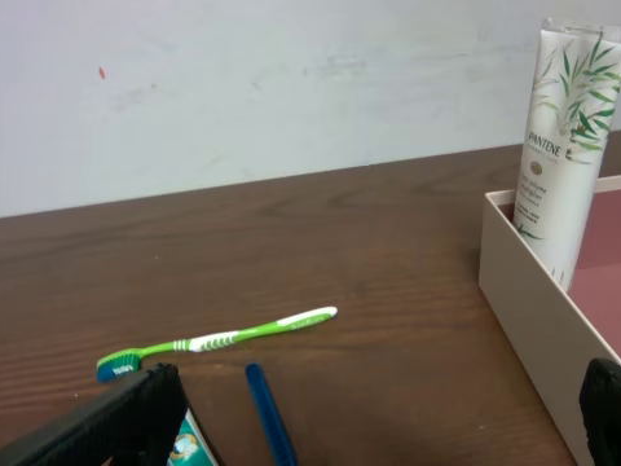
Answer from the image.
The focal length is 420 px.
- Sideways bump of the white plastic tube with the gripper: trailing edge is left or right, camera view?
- left
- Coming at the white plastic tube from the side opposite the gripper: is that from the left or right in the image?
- right
